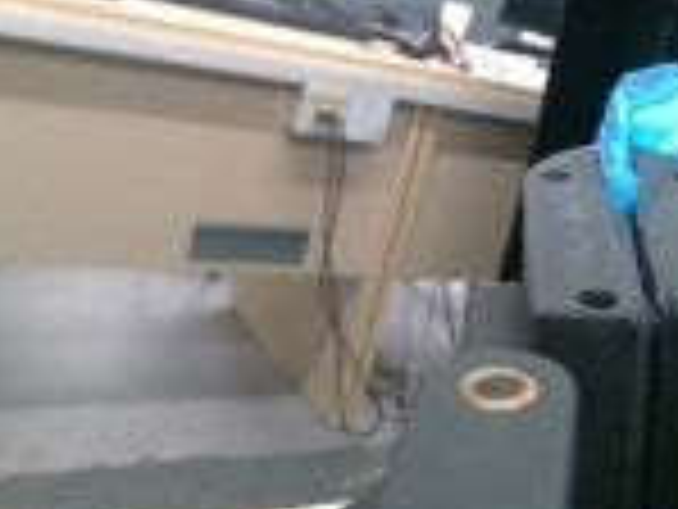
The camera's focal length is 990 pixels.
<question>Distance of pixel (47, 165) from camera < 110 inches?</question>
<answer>Yes.</answer>
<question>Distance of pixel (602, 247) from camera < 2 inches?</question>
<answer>No.</answer>
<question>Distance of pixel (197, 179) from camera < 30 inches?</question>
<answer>No.</answer>
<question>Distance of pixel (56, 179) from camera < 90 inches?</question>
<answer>Yes.</answer>
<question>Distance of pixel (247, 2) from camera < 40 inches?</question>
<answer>No.</answer>
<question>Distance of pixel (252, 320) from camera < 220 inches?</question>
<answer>Yes.</answer>
